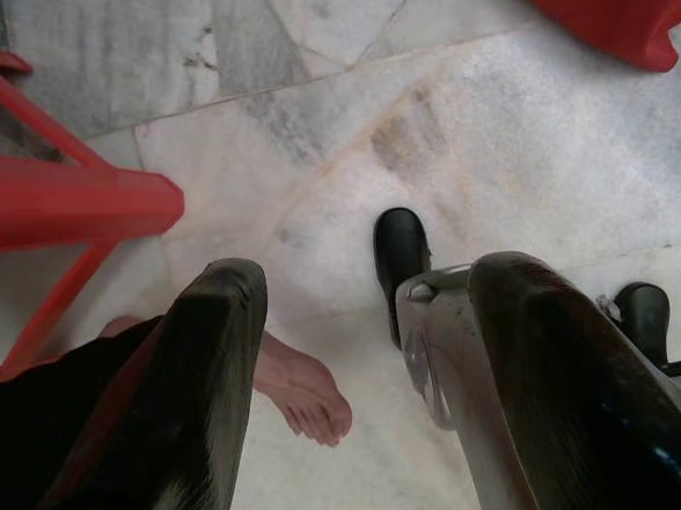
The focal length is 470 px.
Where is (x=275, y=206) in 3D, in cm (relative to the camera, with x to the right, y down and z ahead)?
(-9.0, -6.6, 62.3)

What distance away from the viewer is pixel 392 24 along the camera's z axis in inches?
23.35

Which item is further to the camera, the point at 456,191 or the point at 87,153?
the point at 456,191

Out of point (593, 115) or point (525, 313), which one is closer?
point (525, 313)

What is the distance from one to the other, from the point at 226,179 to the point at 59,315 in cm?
26.3

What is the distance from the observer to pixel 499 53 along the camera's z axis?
1.941 ft

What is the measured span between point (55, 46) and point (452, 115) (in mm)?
542

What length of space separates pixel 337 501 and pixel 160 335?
69.0 centimetres

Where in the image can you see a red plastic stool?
(67, 207)

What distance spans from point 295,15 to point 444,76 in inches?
8.25

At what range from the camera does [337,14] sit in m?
0.594

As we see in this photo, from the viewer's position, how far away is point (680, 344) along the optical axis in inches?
24.39

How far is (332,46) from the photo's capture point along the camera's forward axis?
1.964 ft

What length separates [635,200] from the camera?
1.983 ft

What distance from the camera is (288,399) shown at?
50.3 centimetres

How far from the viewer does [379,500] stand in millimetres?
662

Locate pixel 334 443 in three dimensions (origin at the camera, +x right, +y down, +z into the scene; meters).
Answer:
(-0.008, 0.203, 0.500)
